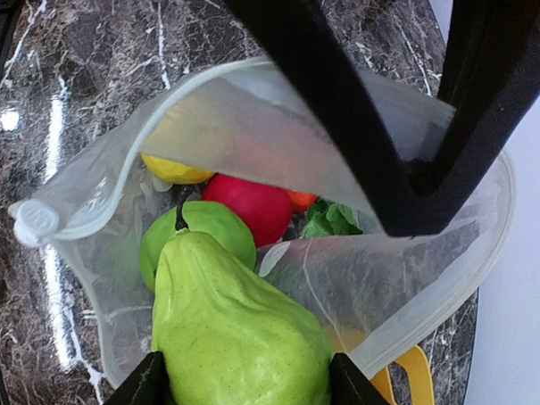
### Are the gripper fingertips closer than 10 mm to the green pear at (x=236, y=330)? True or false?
False.

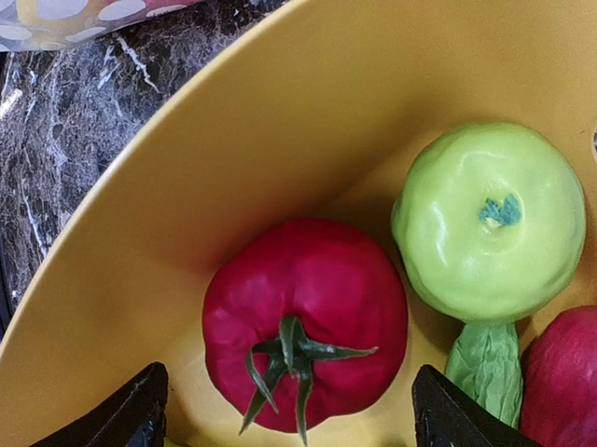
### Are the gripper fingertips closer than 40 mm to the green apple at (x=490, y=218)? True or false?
False.

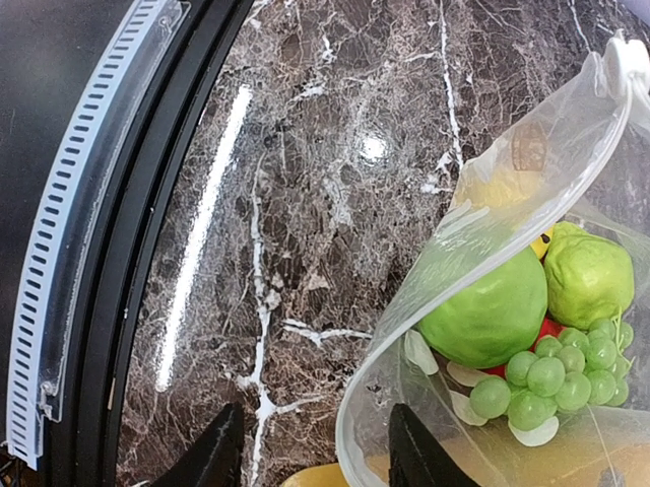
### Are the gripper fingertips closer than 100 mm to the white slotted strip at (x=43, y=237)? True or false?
False.

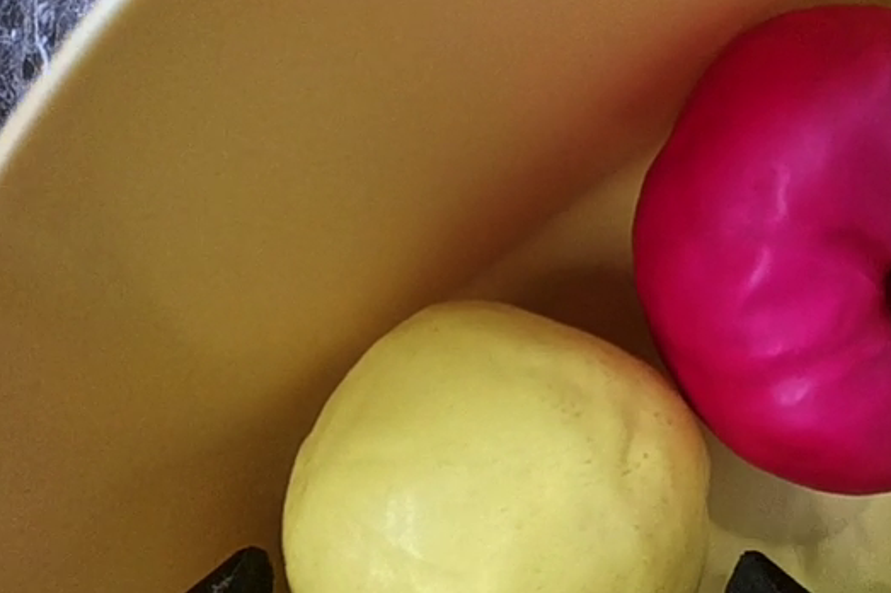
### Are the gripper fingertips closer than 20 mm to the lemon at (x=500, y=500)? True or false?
False.

